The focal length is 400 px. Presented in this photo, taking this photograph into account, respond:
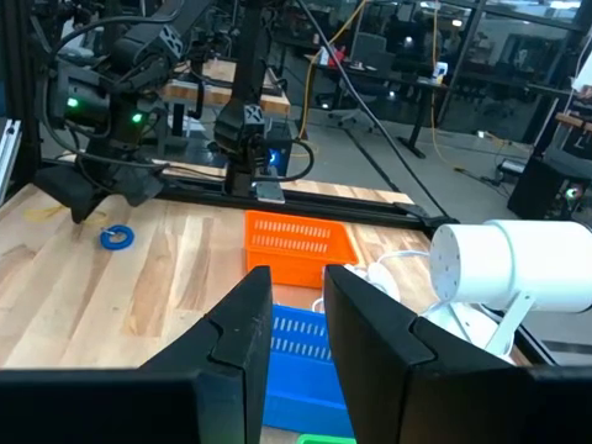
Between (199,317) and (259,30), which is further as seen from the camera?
(259,30)

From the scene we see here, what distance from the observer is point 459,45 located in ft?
13.001

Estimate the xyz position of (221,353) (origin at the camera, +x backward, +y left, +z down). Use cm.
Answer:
(-6.1, 1.2, 2.0)

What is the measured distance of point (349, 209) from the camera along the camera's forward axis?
2.632 feet

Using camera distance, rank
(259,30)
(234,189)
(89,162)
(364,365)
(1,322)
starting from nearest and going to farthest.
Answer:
(364,365) < (1,322) < (89,162) < (259,30) < (234,189)

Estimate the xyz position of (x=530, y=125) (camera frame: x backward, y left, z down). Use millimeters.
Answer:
(-4380, -2459, -1016)

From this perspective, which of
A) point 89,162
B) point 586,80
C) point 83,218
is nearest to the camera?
point 89,162

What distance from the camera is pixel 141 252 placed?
547mm

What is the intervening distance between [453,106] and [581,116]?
118.1cm

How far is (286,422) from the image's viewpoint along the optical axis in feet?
1.139

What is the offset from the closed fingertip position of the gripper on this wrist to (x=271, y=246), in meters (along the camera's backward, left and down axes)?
(-0.509, 0.041, 0.019)

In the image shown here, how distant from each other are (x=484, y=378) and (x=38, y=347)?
0.440m

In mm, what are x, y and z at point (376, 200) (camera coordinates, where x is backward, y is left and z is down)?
(-887, -173, -47)

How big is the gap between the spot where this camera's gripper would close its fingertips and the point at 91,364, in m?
0.349

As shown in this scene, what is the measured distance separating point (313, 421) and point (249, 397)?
309mm

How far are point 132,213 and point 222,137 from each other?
191mm

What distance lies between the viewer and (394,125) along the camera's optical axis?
14.880 ft

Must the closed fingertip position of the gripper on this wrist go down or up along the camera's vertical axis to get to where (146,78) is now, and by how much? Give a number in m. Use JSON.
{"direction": "up", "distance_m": 0.190}

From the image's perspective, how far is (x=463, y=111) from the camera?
14.245ft

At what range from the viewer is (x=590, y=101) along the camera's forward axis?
11.450 ft

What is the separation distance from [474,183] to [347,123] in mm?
1553

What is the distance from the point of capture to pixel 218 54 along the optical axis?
1.989 metres

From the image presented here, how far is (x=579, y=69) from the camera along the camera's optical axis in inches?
145.93

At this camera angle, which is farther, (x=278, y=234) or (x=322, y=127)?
(x=322, y=127)

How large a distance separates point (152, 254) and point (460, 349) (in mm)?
532

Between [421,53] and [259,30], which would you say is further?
[421,53]

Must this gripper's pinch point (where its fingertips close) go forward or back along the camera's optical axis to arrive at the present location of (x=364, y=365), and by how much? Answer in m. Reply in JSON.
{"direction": "back", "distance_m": 0.032}
